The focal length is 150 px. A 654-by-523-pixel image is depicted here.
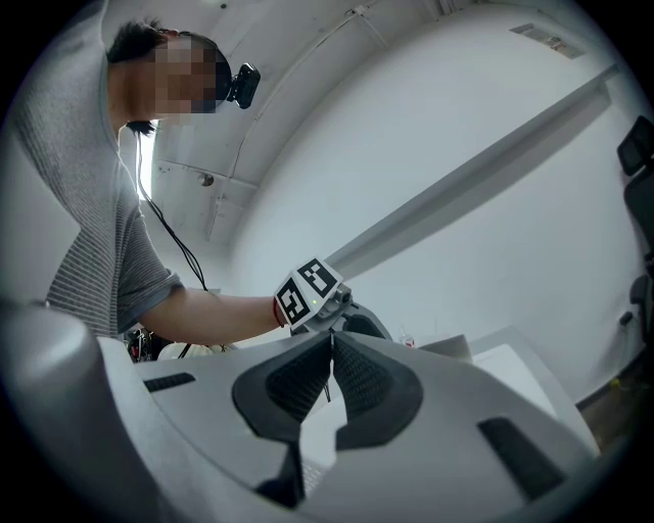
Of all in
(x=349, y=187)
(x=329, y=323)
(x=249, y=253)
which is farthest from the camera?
(x=249, y=253)

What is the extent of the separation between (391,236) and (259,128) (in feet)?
6.195

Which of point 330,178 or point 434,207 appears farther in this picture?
point 330,178

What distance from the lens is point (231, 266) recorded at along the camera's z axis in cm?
268.8

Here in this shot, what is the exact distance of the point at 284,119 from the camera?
4.547ft

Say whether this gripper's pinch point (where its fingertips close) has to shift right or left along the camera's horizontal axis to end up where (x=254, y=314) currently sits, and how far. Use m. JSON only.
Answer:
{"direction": "left", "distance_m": 0.109}

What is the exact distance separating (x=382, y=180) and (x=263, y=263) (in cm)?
145.5

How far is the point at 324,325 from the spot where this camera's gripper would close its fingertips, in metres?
0.101

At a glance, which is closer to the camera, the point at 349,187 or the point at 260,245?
the point at 349,187

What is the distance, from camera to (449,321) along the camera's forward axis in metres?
0.564

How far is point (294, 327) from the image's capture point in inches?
7.63

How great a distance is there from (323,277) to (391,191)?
2.266 ft

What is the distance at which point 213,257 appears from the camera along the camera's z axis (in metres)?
2.657

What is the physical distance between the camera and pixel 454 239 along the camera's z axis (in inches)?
23.61

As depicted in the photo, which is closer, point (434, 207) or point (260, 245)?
point (434, 207)

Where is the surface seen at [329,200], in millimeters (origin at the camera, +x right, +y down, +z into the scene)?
(-2, -391, 1026)

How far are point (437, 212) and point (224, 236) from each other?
3.406m

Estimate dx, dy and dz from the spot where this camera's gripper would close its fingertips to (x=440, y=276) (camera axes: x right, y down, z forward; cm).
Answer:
(52.1, 3.5, 51.7)

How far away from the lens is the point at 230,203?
2.159 meters

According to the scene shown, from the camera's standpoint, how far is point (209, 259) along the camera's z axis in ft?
8.524

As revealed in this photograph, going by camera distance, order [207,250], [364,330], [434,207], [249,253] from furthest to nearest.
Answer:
1. [207,250]
2. [249,253]
3. [434,207]
4. [364,330]

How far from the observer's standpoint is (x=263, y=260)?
1.662 m

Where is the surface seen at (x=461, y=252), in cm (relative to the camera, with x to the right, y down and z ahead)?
(59.2, -2.1, 57.3)

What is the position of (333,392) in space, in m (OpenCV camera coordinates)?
(0.027, 0.973, 0.898)

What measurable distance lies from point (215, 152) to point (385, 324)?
2574mm

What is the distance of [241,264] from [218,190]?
1.239 m

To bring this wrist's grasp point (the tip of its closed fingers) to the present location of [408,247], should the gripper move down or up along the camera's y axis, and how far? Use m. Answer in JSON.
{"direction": "up", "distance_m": 0.103}
